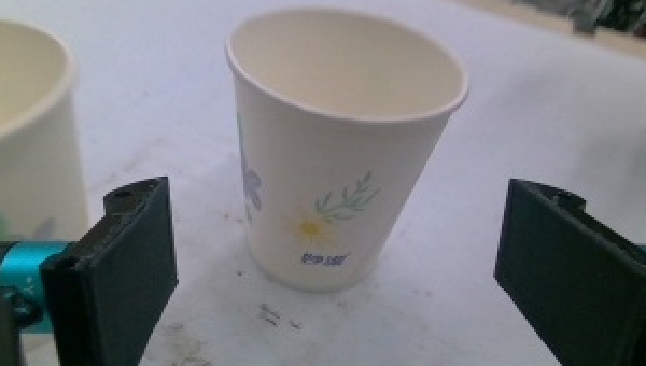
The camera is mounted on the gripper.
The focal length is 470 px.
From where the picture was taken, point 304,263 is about 6 in away.
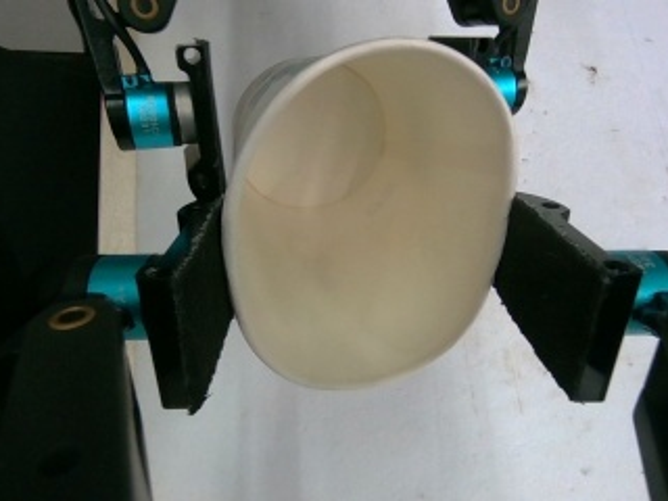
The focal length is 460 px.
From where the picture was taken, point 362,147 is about 6 in away.
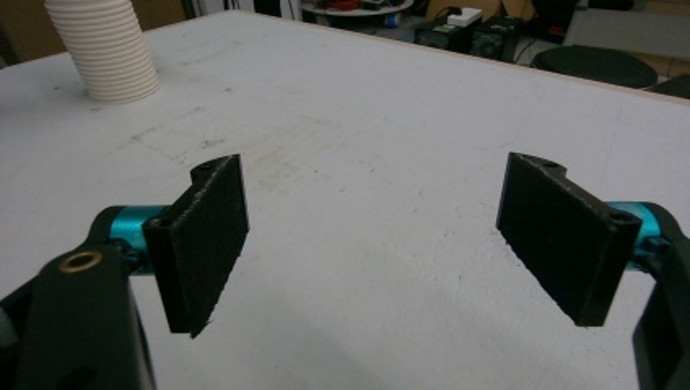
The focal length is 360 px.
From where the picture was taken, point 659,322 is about 3 in away.
